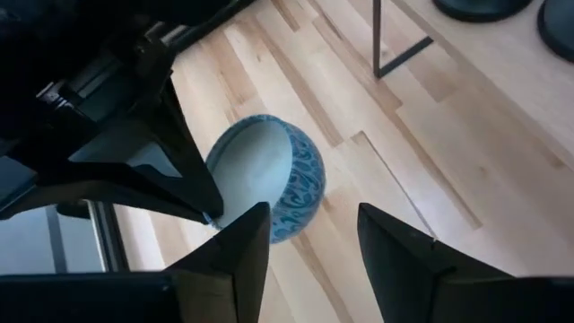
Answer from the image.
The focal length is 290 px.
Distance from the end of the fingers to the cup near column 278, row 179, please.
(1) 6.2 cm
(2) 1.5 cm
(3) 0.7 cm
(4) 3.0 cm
4
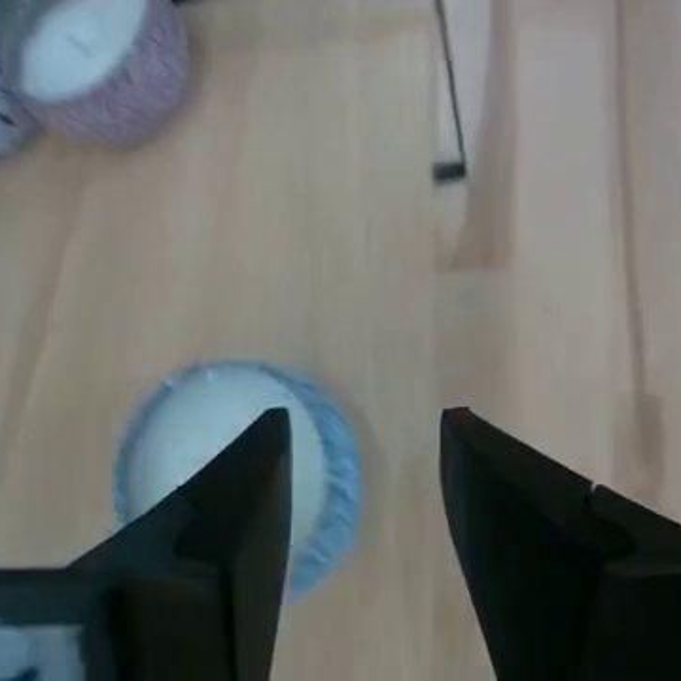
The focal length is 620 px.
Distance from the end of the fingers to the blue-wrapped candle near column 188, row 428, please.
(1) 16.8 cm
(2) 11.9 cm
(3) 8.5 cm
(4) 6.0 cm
4
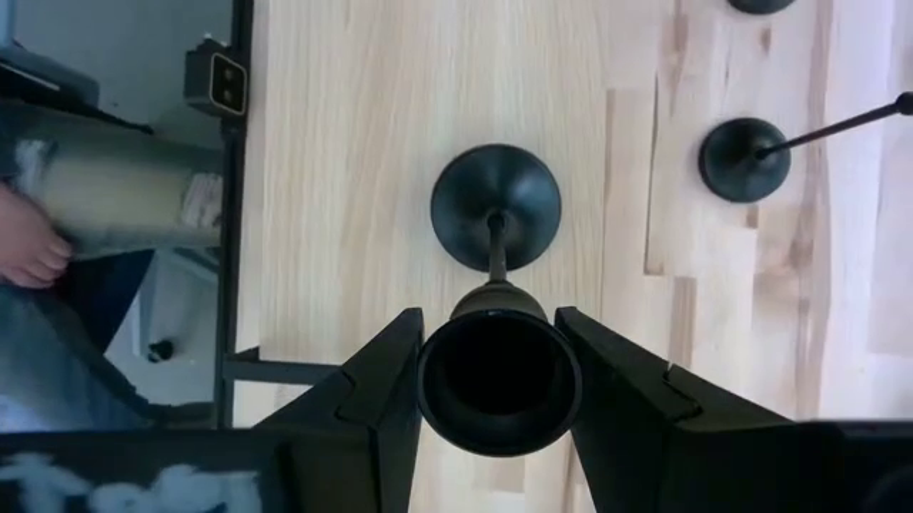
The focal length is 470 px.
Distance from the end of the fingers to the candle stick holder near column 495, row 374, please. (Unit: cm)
1.2 cm
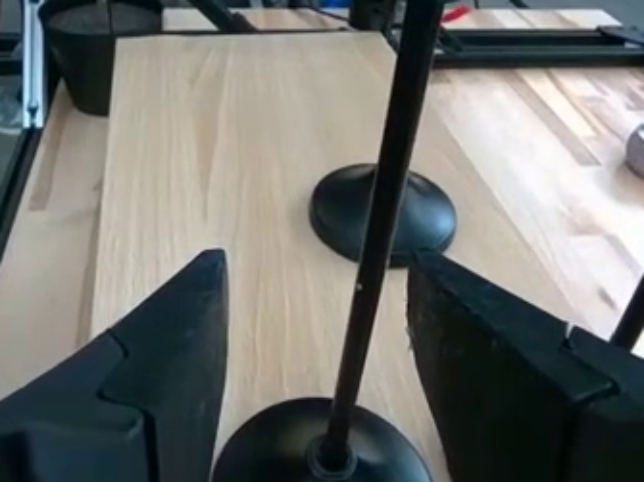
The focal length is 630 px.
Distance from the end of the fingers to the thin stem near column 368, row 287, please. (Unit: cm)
1.8 cm
